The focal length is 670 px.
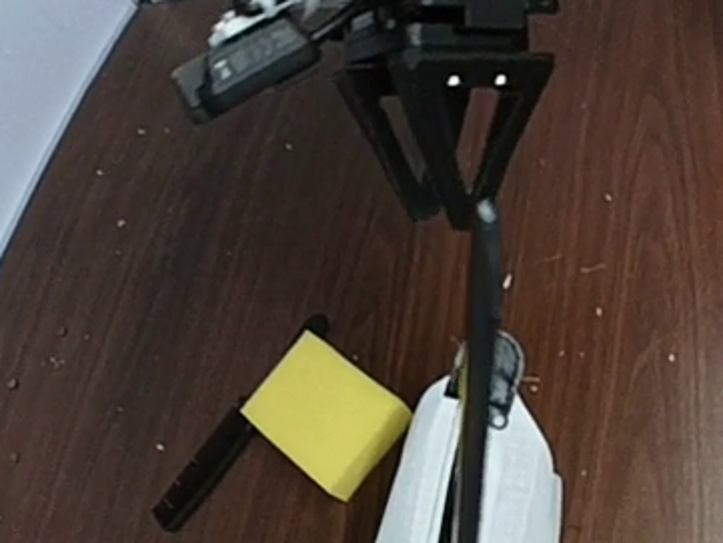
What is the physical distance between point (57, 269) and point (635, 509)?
531 millimetres

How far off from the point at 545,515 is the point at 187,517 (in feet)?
0.839

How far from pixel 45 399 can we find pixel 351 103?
0.391 meters

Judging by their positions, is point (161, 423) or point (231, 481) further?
point (161, 423)

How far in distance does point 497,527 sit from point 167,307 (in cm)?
34.1

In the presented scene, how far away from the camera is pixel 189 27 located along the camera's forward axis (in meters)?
0.727

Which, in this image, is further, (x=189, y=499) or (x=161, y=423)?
(x=161, y=423)

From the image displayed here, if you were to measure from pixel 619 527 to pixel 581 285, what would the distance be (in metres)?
0.157

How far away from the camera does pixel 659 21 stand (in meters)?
0.508

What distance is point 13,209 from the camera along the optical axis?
0.680 metres

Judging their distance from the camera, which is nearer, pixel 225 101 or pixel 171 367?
pixel 225 101

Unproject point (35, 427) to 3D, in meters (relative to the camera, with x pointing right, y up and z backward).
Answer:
(-0.279, -0.127, -0.518)

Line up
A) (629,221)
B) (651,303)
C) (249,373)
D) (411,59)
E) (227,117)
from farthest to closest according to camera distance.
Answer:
(227,117) → (249,373) → (629,221) → (651,303) → (411,59)

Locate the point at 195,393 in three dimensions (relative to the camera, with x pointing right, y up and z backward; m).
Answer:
(-0.122, -0.088, -0.478)

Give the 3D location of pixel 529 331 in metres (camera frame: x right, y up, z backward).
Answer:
(0.106, -0.038, -0.416)

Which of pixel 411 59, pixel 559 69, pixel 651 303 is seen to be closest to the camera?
pixel 411 59

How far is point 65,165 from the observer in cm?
67.8

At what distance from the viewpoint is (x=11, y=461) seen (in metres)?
0.511

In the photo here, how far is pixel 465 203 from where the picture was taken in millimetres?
271

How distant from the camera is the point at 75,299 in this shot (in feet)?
1.874

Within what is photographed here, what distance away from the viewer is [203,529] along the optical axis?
1.392 ft

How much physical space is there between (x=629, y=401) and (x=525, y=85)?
214 millimetres

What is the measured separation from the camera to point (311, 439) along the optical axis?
39.7cm
